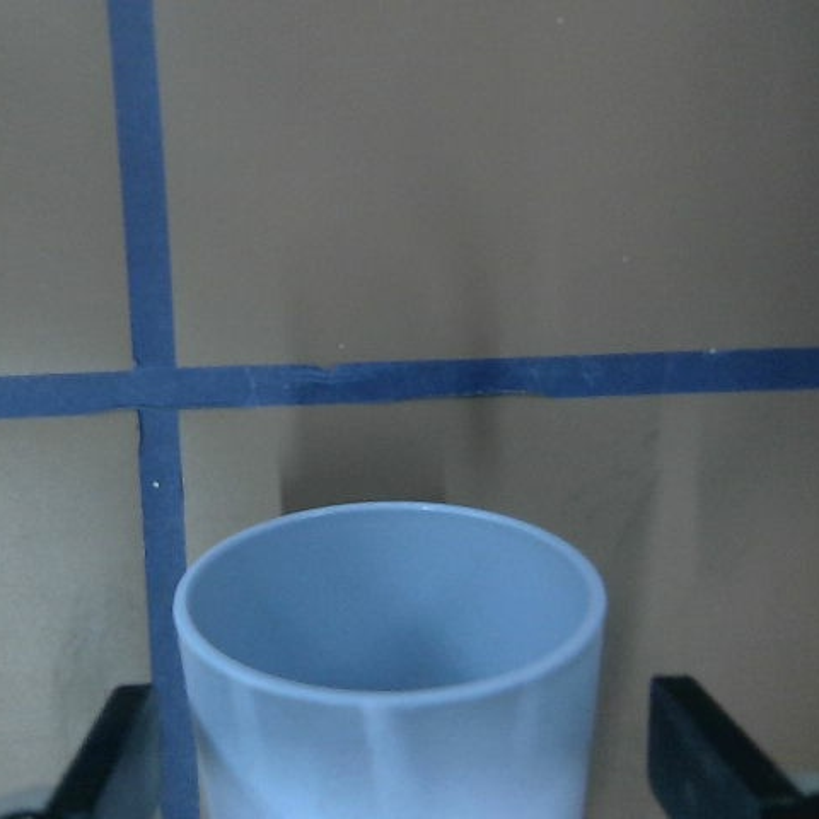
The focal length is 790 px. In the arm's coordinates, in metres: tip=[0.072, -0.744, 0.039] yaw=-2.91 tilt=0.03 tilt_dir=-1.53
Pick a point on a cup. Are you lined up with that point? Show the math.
Cup: pixel (391, 657)
Where the gripper would land: (391, 652)
Error right in the image: about 0.001 m
Error up in the image: about -0.002 m
Image right, in the arm's axes = (cos(yaw), sin(yaw)) = (cos(-2.91), sin(-2.91)) = (-0.973, -0.230)
Image up, in the arm's axes = (-sin(yaw), cos(yaw)) = (0.230, -0.973)
Move = error right * image right + error up * image up = 0.001 * (-0.973, -0.230) + (-0.002) * (0.230, -0.973) = (-0.001, 0.002) m
Goal = tip + move = (0.072, -0.744) + (-0.001, 0.002) = (0.071, -0.742) m
Length of the move = sqrt((-0.001)^2 + 0.002^2) = 0.002 m
Lined up (within 0.02 m)? 0.002 < 0.02, so yes
